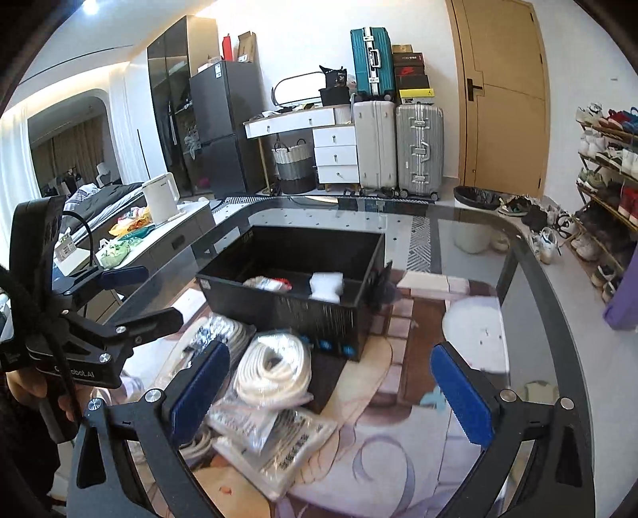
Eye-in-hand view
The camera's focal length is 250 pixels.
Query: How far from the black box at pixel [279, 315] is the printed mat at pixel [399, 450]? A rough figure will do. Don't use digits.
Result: Fifteen centimetres
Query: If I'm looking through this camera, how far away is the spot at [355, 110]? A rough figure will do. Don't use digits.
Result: One hundred forty-eight centimetres
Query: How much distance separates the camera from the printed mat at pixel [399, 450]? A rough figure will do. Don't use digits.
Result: Fifteen centimetres
